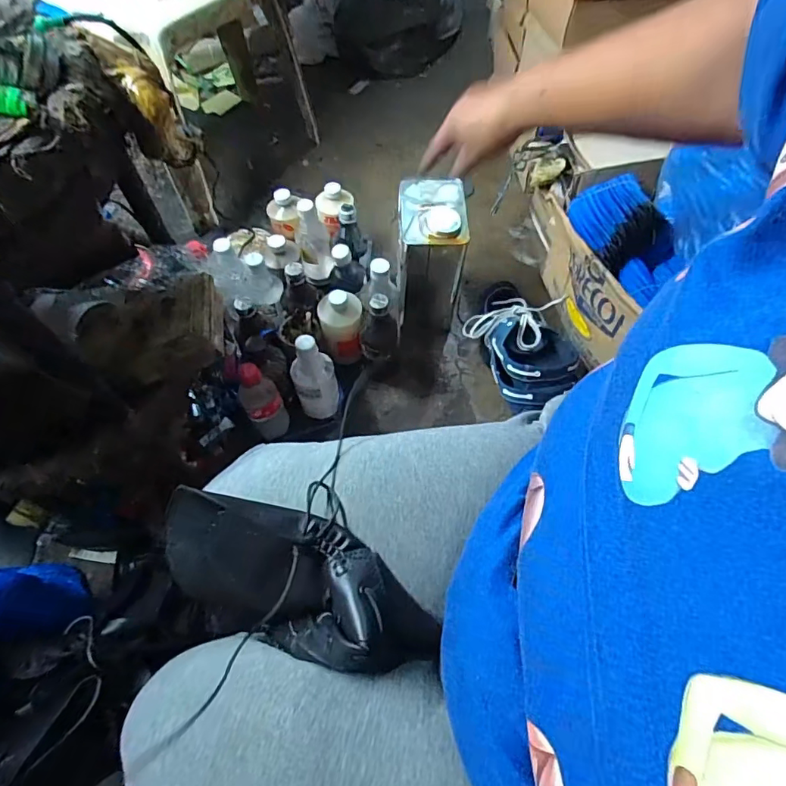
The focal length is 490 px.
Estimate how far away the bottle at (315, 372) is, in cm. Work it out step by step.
Edges: (303, 334), (324, 419)
Physical size ≈ 14.1 cm
Size in the image = √((324 − 303)² + (419 − 334)²) = 88 px
Depth = focal length × physical size ÷ size in the image = 490 × 14.1 ÷ 88 = 78.5 cm
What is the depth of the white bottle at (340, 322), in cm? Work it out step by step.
Edges: (339, 289), (339, 363)
Physical size ≈ 12.9 cm
Size in the image = 363 − 289 = 74 px
Depth = focal length × physical size ÷ size in the image = 490 × 12.9 ÷ 74 = 85.4 cm
